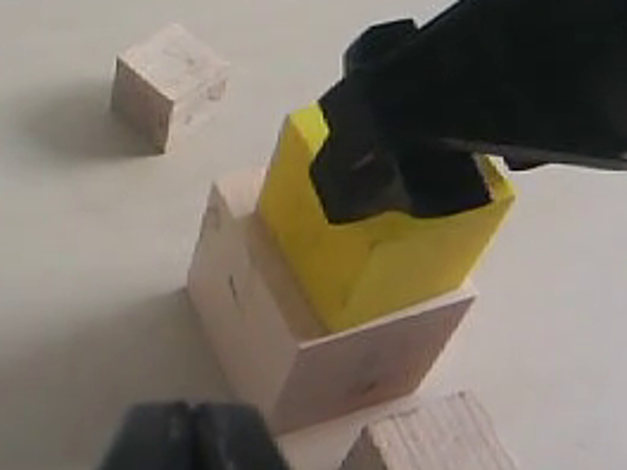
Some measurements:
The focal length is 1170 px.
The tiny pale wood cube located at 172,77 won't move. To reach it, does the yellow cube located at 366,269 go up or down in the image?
up
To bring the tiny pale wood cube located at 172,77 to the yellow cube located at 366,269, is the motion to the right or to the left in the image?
right
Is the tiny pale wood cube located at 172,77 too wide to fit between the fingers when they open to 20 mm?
Yes
